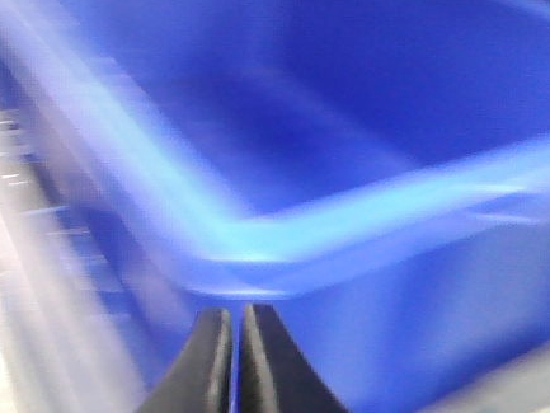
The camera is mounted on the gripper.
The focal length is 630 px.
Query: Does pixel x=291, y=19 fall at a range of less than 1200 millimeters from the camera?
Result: Yes.
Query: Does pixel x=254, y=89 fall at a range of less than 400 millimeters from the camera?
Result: No.
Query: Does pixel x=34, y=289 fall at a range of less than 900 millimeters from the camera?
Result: Yes.
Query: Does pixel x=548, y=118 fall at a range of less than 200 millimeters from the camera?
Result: No.
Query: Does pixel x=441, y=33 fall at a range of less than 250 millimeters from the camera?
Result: No.
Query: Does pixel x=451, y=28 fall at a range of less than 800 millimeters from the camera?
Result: Yes.
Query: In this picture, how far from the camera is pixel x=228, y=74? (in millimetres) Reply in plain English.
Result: From the viewpoint of this photo, pixel x=228, y=74 is 691 millimeters away.
